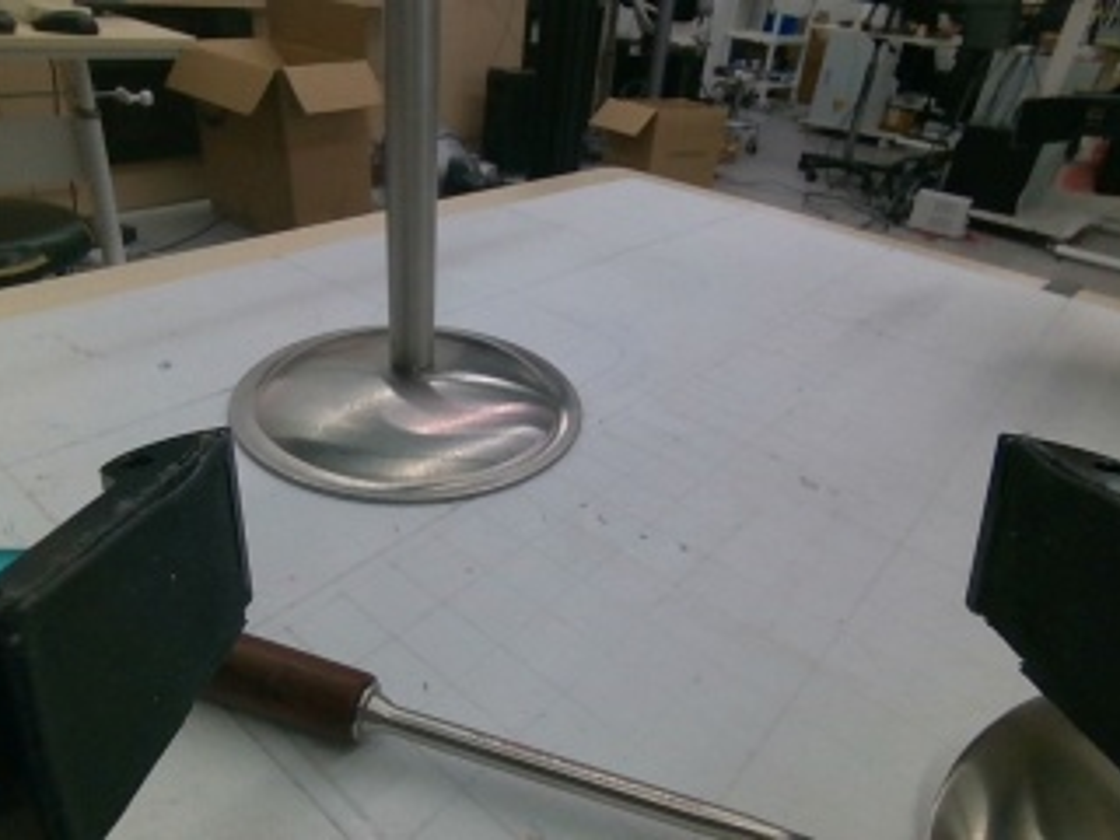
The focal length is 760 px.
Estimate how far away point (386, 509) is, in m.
0.267
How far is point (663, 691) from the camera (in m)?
0.210
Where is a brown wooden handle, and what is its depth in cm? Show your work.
Position in the image: (299, 691)
Opposite edges: (278, 723), (301, 653)
Apparent size = sqrt((301 - 278)^2 + (723 - 653)^2) = 74 px
Actual size: about 1.7 cm
Depth = focal length * actual size / apparent size = 760 * 1.7 / 74 = 17.5 cm
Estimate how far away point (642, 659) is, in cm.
21.9
